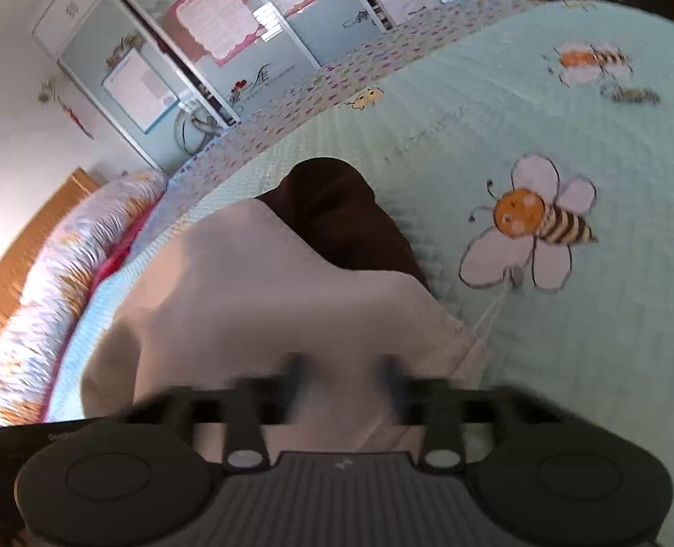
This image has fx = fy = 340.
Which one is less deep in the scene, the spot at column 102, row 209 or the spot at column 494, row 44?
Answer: The closer one is the spot at column 494, row 44.
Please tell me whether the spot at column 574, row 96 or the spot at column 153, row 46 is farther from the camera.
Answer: That's the spot at column 153, row 46.
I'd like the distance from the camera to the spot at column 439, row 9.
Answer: About 103.8 centimeters from the camera.
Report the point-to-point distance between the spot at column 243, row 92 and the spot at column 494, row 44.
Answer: Approximately 198.7 centimeters.
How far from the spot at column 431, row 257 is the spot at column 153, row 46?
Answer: Roughly 251.3 centimeters.
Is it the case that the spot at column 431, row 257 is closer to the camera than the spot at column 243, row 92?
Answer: Yep.
